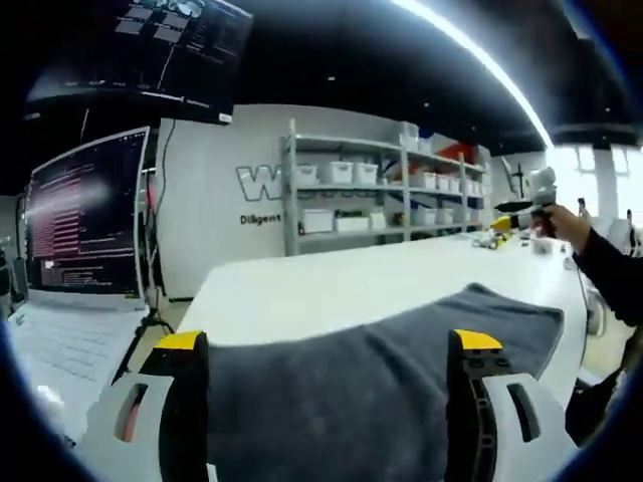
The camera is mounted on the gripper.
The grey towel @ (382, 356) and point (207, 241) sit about 2.47 m from each other.
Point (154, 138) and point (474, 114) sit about 5.19 m from each other.
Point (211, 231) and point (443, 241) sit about 2.38 m from each other.
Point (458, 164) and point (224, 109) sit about 3.87 m from each other.
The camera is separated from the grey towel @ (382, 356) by 0.30 m.
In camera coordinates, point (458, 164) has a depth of 3.05 m.
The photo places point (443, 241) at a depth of 1.34 m.
